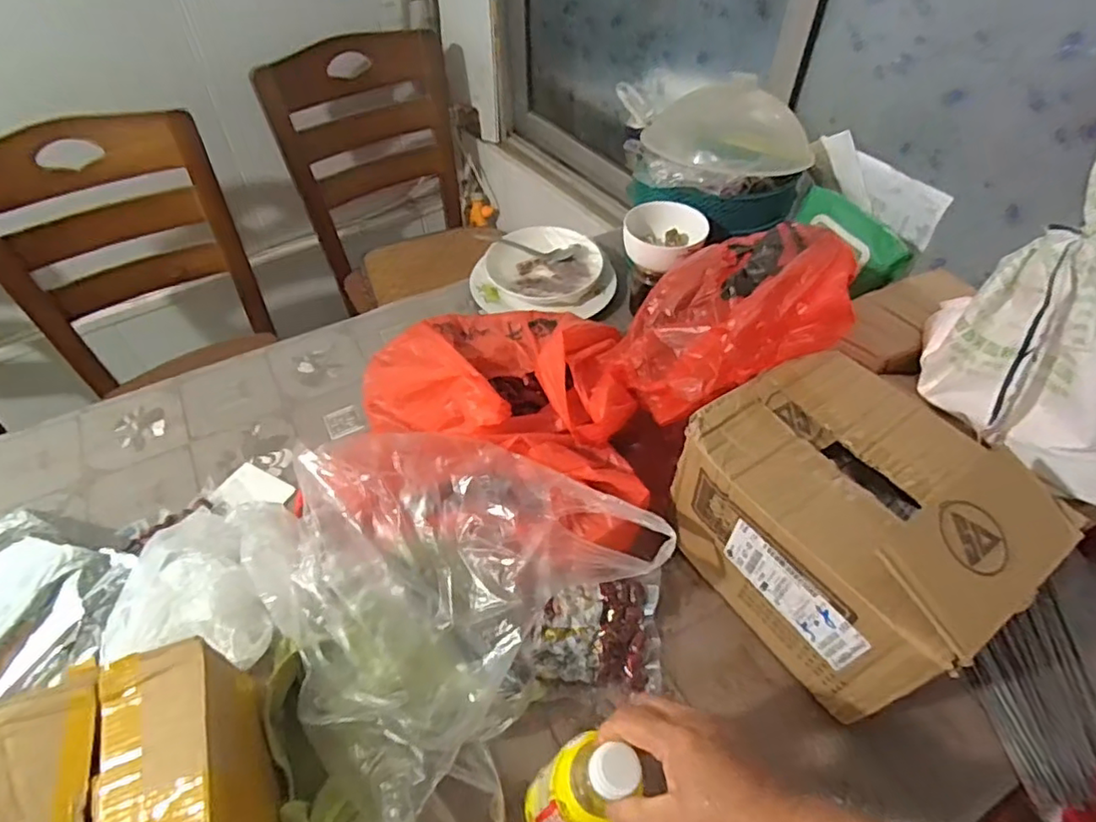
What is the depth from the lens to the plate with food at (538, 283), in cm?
94.1
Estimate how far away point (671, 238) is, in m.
0.79
